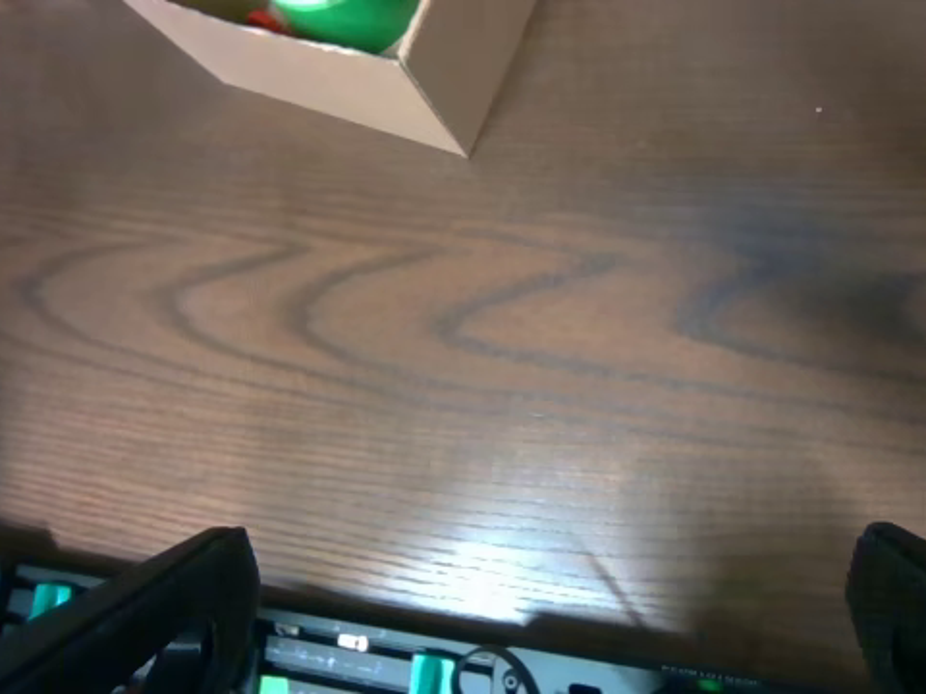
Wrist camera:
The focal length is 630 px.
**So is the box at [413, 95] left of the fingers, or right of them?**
left

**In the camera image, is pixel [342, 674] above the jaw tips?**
no

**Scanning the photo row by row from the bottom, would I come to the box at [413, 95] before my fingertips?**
no

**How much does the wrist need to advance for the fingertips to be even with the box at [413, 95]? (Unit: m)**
0.27

